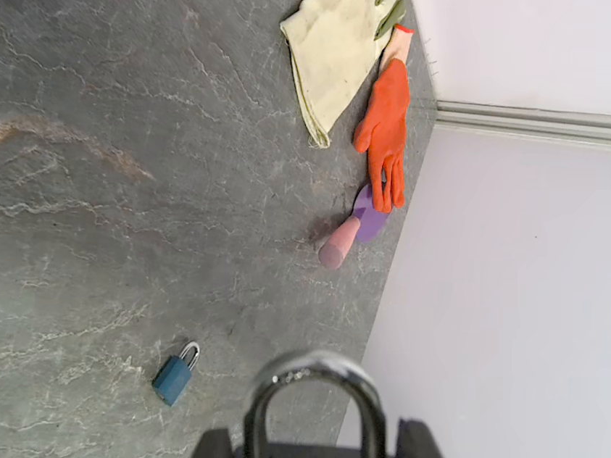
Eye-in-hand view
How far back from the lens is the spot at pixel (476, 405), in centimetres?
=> About 71.0 cm
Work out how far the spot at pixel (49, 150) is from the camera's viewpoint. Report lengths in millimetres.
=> About 248 mm
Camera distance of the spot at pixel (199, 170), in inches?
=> About 13.7 in
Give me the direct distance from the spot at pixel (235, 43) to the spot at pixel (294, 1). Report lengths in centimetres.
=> About 8.6 cm
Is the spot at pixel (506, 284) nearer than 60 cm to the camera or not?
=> No
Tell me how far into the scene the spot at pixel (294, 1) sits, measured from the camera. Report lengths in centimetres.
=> About 40.4 cm
